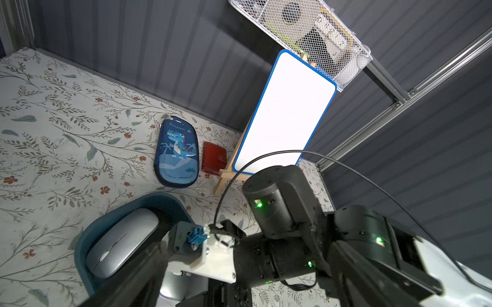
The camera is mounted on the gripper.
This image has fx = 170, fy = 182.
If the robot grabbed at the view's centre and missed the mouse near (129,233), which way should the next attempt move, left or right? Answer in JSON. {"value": "left"}
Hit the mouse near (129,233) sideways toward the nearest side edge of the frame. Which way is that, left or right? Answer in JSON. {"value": "left"}
